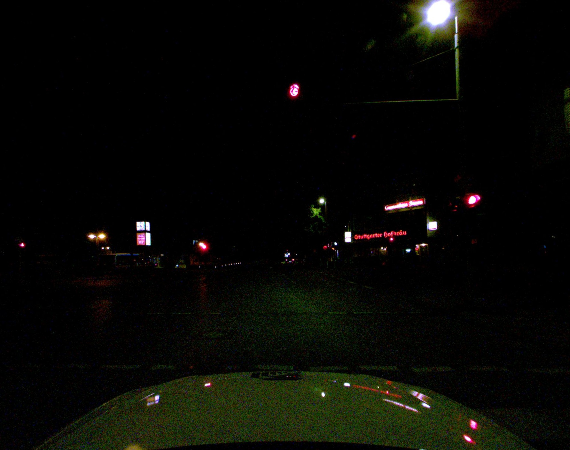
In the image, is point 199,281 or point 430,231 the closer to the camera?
point 199,281

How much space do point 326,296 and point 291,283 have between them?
19.3ft

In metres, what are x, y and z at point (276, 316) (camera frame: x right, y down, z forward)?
(-0.22, 2.27, 7.63)

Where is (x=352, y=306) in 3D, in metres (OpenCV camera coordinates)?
(2.03, 2.42, 9.32)

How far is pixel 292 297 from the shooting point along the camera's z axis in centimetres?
1133

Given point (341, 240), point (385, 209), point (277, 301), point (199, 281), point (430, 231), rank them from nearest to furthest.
point (277, 301) < point (199, 281) < point (430, 231) < point (385, 209) < point (341, 240)

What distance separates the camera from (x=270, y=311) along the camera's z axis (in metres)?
8.24

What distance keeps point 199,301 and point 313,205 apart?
95.8ft

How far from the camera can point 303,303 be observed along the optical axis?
9829 mm

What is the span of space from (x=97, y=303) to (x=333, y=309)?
8.27 m

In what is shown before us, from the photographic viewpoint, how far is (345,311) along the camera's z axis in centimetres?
829

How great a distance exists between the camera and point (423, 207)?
34222 mm

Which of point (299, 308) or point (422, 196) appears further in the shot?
point (422, 196)

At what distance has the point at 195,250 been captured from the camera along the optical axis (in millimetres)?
42605

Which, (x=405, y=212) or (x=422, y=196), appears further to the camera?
(x=405, y=212)

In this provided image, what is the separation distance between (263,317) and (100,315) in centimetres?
460

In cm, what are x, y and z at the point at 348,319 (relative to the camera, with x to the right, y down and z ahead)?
(150, 222, 727)

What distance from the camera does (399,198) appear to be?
36.5 m

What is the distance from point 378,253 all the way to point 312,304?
33002 millimetres

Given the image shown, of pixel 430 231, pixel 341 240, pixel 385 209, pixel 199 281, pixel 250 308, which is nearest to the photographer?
pixel 250 308

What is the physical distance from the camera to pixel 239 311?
328 inches

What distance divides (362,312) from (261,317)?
2800mm

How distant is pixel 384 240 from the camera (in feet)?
123
